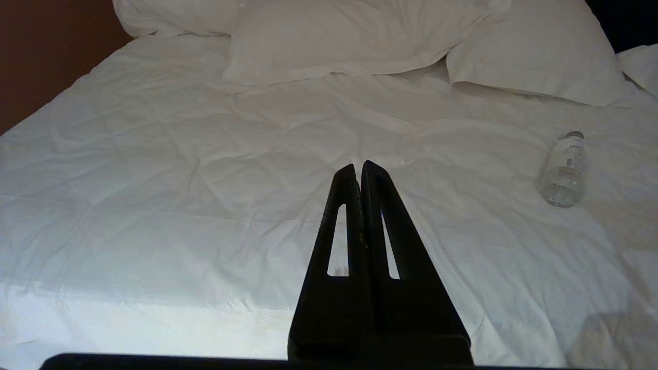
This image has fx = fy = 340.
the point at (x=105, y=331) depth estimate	51.5 cm
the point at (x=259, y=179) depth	64.0 cm
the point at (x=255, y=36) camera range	91.9 cm
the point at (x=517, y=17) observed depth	81.8 cm
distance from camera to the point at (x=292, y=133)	75.3 cm
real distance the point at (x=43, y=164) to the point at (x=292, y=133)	52.1 cm
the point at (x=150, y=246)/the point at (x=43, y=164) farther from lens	the point at (x=43, y=164)
